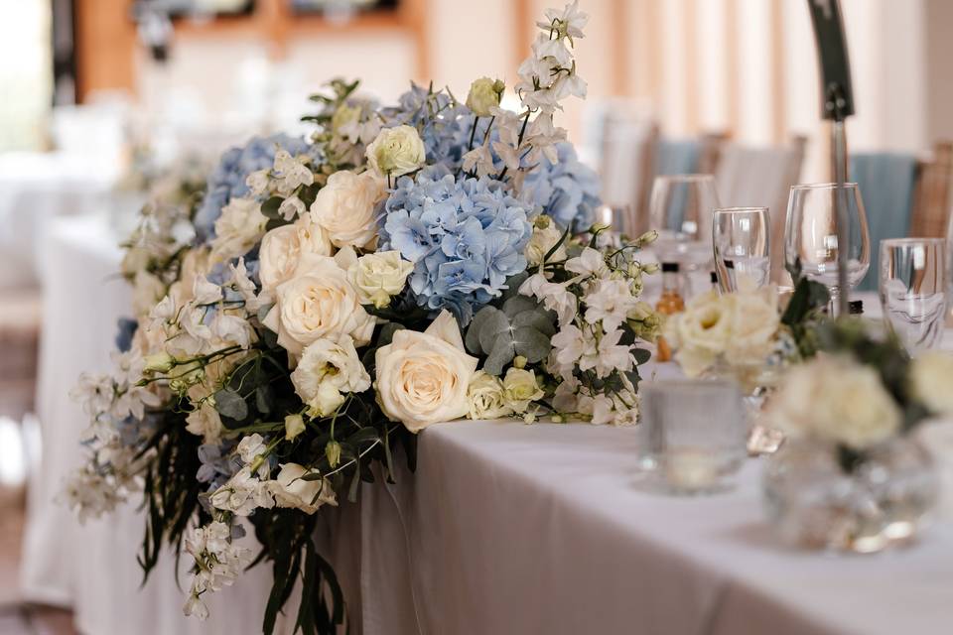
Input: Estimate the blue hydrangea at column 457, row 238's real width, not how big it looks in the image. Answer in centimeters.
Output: 13.5
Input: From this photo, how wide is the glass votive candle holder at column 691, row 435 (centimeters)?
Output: 7.9
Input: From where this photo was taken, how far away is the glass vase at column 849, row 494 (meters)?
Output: 1.369
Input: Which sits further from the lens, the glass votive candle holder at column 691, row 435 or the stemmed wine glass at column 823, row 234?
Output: stemmed wine glass
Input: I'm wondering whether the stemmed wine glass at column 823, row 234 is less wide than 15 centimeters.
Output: yes
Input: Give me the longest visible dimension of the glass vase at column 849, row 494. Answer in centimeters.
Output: 11.5
